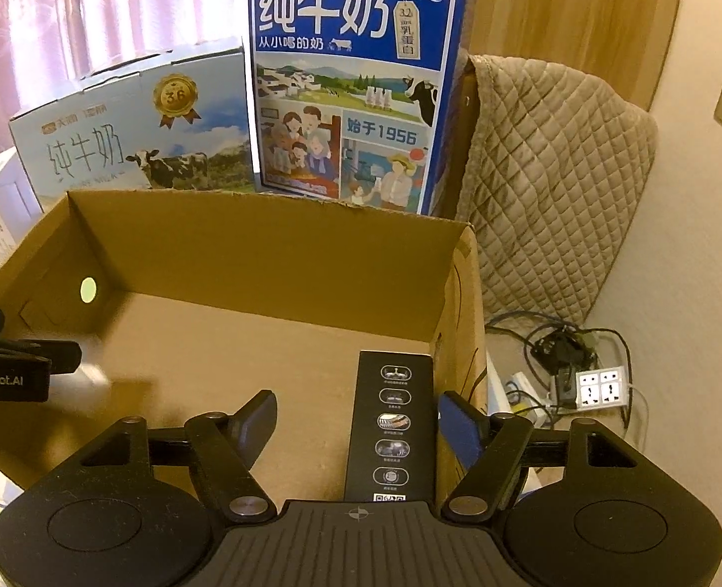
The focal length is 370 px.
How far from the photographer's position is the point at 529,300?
69.1cm

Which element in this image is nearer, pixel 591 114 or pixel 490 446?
pixel 490 446

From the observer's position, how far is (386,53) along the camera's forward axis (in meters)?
0.298

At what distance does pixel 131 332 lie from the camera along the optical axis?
305mm

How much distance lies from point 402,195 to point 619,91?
0.466 m

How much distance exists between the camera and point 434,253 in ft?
0.801

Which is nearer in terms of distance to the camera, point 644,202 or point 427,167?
point 427,167

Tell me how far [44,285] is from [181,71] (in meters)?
0.231

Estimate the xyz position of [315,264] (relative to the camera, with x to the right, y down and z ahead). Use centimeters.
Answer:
(-3.3, -2.1, 27.0)

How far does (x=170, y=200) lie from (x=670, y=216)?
74.6 centimetres

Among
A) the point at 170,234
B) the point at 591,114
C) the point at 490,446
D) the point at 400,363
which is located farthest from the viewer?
the point at 591,114

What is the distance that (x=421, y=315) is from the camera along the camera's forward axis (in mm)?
293

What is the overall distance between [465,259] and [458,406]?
11.3 cm

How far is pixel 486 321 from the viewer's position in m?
0.713

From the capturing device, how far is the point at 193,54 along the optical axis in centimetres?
28.4

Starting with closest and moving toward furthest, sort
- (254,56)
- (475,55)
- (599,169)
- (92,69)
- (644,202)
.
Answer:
(254,56), (475,55), (599,169), (644,202), (92,69)

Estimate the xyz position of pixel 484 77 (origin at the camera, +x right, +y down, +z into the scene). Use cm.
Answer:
(15.0, -26.5, 38.5)

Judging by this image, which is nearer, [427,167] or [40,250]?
[40,250]

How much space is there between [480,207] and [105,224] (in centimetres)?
47.1

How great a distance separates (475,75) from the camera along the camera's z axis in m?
0.388

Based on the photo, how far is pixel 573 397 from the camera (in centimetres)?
55.0

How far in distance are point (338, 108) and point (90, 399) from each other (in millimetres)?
369

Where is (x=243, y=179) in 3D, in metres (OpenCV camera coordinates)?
(-0.133, -0.129, 0.396)
